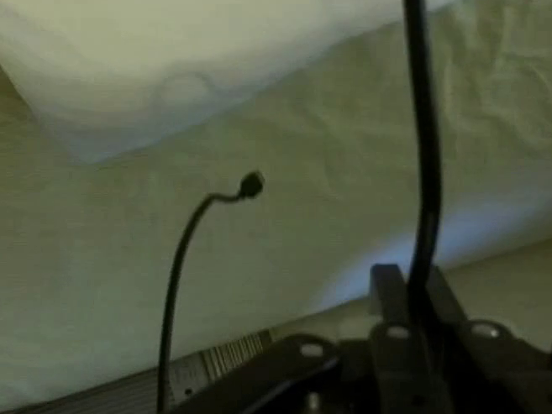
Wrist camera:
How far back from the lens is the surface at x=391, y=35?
690 mm
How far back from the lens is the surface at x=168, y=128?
486 mm
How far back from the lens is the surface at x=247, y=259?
1029 mm
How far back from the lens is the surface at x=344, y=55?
693 mm
